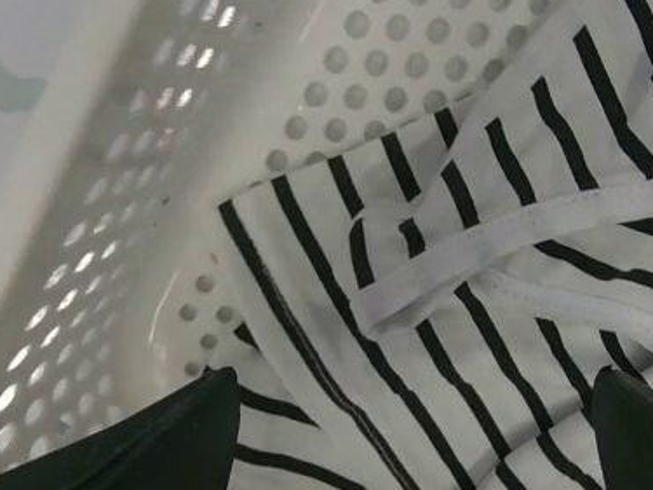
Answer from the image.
Which is closest to the camera between the surface at (46, 236) and the surface at (267, 405)?
Options: the surface at (267, 405) | the surface at (46, 236)
the surface at (46, 236)
Could you estimate how far the surface at (622, 170) is from the camera?
Options: 40.4cm | 18.8cm
18.8cm
If I'm looking through this camera, how far away is the basket at (110, 313)?
Options: 21.6cm | 31.2cm
21.6cm
Give me the range from the camera to the surface at (329, 98).
Options: 21.5cm | 12.5cm
21.5cm
distance camera the surface at (462, 147)
Options: 19.9cm | 13.1cm | 30.2cm | 8.6cm
19.9cm
